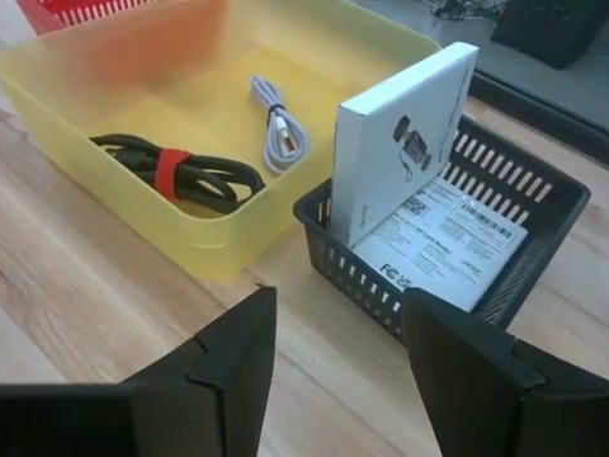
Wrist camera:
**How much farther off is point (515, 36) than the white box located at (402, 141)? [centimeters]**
roughly 223.6 cm

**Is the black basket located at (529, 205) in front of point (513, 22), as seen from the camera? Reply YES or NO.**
YES

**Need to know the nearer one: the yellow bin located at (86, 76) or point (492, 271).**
point (492, 271)

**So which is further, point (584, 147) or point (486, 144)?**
point (584, 147)

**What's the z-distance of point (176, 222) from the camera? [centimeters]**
roughly 19.0 cm

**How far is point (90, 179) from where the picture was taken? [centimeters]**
roughly 24.2 cm

